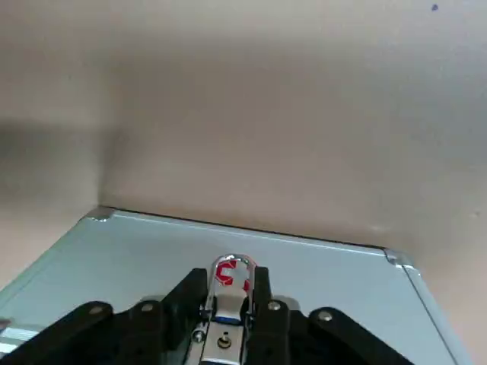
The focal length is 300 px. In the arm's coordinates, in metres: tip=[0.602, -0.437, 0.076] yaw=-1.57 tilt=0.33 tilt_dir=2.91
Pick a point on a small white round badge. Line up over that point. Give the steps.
Small white round badge: pixel (230, 272)
Where the gripper would land: (229, 282)
Error right in the picture ≈ -0.001 m
Error up in the picture ≈ -0.003 m
Picture right, in the arm's axes = (cos(yaw), sin(yaw)) = (cos(-1.57), sin(-1.57)) = (0.001, -1.000)
Picture up, in the arm's axes = (-sin(yaw), cos(yaw)) = (1.000, 0.001)
Move = error right × picture right + error up × picture up = -0.001 × (0.001, -1.000) + (-0.003) × (1.000, 0.001) = (-0.003, 0.001) m
Target = tip + move = (0.602, -0.437) + (-0.003, 0.001) = (0.599, -0.436) m
Distance to move = √((-0.003)² + 0.001²) = 0.003 m
Lined up before the move (within 0.02 m)? 0.003 < 0.02, so yes
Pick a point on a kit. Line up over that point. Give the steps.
Kit: pixel (328, 266)
Where the gripper would land: (229, 282)
Error right in the picture ≈ 0.060 m
Error up in the picture ≈ -0.019 m (measured parallel to the ground, though from here the point appears above the landing spot)
Picture right, in the arm's axes = (cos(yaw), sin(yaw)) = (cos(-1.57), sin(-1.57)) = (0.001, -1.000)
Picture up, in the arm's axes = (-sin(yaw), cos(yaw)) = (1.000, 0.001)
Move = error right × picture right + error up × picture up = 0.060 × (0.001, -1.000) + (-0.019) × (1.000, 0.001) = (-0.019, -0.060) m
Target = tip + move = (0.602, -0.437) + (-0.019, -0.060) = (0.583, -0.497) m
Distance to move = √((-0.019)² + (-0.060)²) = 0.063 m
Lined up before the move (within 0.02 m)? 0.063 ≥ 0.02, so no
